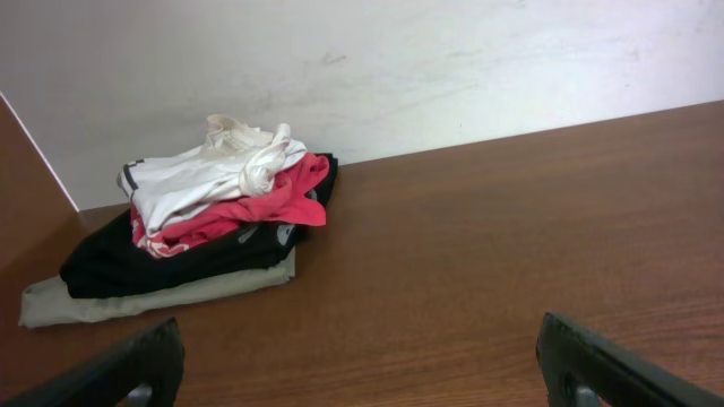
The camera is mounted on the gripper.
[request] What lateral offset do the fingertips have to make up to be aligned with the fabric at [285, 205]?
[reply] Should be 8.6 cm to the left.
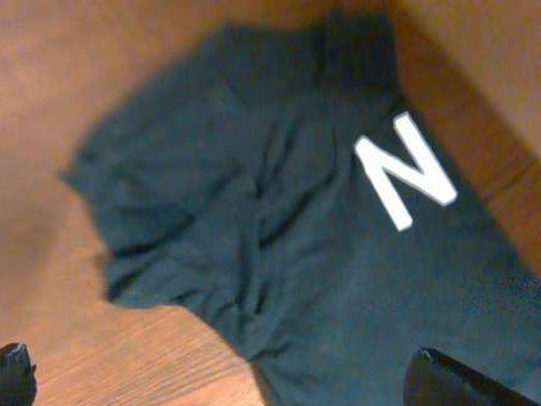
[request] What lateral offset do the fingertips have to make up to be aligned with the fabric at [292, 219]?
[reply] Should be 5.7 cm to the right.
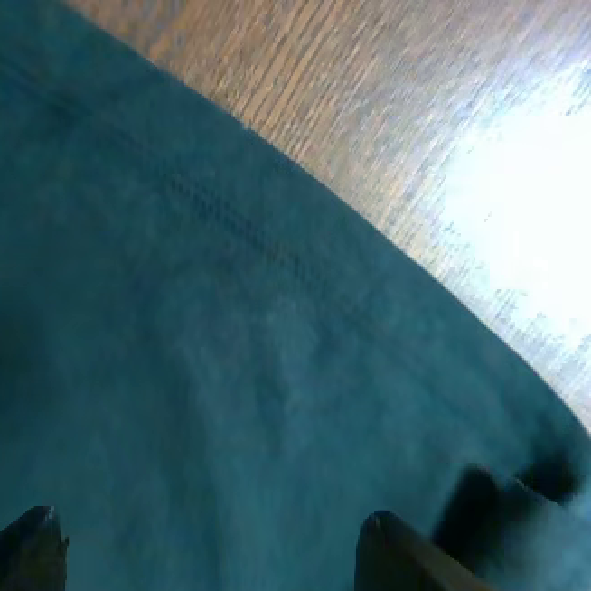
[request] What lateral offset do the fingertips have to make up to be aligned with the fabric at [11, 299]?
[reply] Should be 5.8 cm to the left.
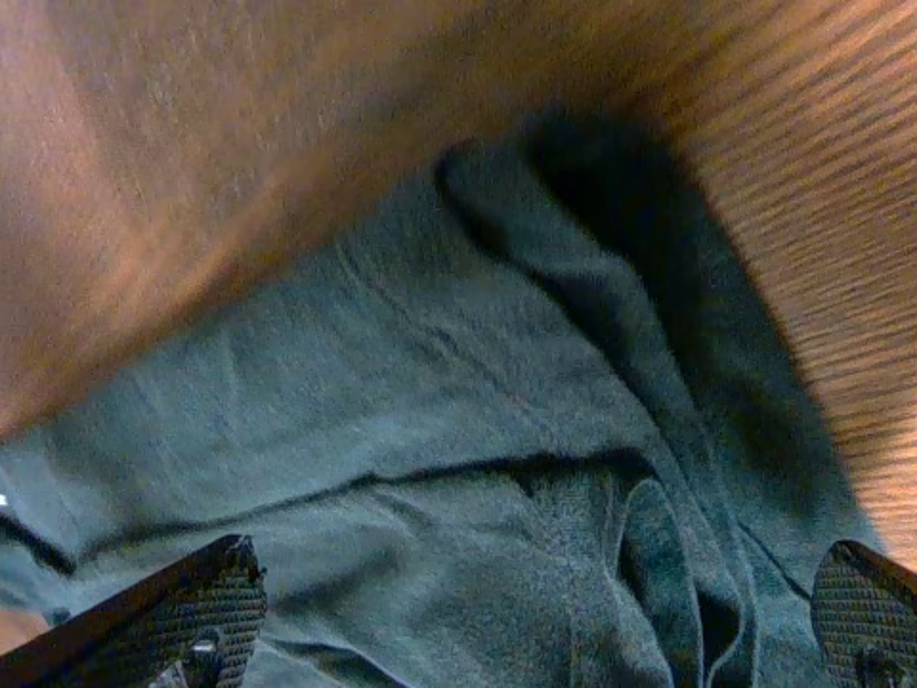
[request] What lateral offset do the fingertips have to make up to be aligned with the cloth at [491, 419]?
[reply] Should be 1.0 cm to the left.
